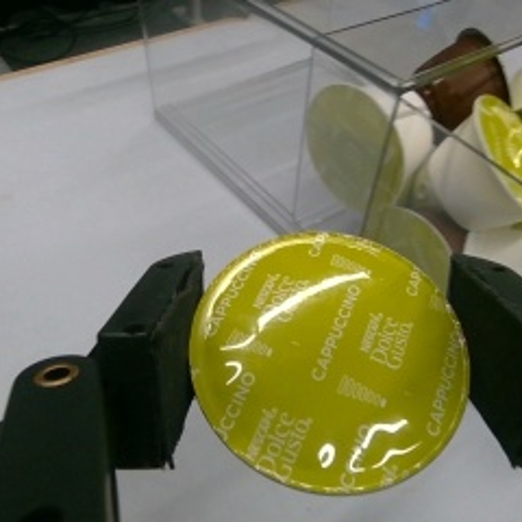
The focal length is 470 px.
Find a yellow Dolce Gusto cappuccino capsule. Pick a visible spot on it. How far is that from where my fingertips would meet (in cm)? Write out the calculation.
Where the fingertips would meet: pixel (318, 292), depth ≈ 11.4 cm
Yellow Dolce Gusto cappuccino capsule: pixel (327, 349), depth ≈ 9.0 cm
Ahead = object depth - fingertip depth = 9.0 - 11.4 = -2.4 cm
Right of the fingertips ≈ 0.0 cm
Down from the fingertips ≈ 0.9 cm
Total distance = √(ahead² + right² + down²) = √((-2.4)² + 0.0² + 0.9²) = 2.6 cm
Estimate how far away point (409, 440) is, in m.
0.08
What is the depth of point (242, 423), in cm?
8.5
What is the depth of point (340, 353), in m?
0.09
